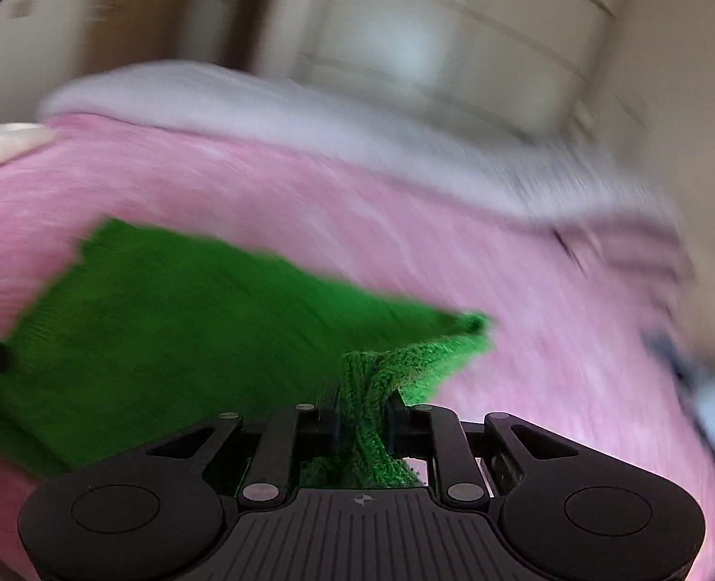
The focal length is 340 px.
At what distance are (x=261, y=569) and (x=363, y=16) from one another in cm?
239.8

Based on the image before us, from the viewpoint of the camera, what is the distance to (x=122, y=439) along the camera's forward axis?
0.494 feet

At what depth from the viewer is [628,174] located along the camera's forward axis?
77.3 centimetres

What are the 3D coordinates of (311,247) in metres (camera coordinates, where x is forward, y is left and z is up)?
(0.458, 0.060, 0.058)

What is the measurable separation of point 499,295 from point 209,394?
0.440 m

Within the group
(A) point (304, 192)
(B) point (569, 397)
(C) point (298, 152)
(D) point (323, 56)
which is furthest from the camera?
(D) point (323, 56)

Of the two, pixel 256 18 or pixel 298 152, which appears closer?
pixel 298 152

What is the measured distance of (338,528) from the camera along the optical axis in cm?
4.6

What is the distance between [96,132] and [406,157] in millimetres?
795

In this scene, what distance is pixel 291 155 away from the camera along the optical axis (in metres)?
0.755

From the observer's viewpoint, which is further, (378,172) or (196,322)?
(378,172)

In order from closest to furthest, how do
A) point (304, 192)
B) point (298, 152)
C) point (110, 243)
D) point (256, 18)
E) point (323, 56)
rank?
point (110, 243), point (304, 192), point (298, 152), point (323, 56), point (256, 18)

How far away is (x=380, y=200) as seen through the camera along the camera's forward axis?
0.676 meters

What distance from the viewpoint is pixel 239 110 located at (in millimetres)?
720

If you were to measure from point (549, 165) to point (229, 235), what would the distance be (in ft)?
3.213

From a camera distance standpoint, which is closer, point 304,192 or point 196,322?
point 196,322

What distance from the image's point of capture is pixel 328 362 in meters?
0.245

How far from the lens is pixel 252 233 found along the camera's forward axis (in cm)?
44.6

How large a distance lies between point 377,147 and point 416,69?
158.9 centimetres

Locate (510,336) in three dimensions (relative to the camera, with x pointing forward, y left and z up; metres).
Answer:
(0.410, -0.194, -0.057)

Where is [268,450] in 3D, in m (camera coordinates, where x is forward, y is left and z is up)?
(0.071, 0.020, -0.036)

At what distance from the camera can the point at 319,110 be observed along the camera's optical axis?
2.505ft

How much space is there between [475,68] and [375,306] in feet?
7.256
